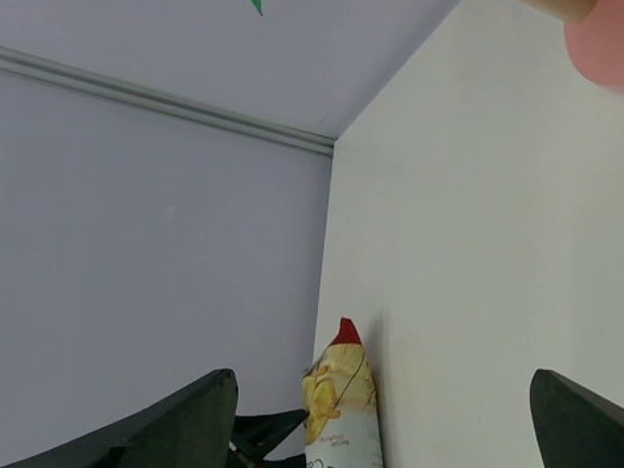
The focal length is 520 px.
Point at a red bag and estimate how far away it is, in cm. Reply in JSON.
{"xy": [339, 395], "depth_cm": 64.4}
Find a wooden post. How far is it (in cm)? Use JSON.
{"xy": [570, 3], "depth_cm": 36.6}
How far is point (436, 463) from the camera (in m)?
0.528
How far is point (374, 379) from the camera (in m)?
0.694
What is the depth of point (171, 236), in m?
0.916
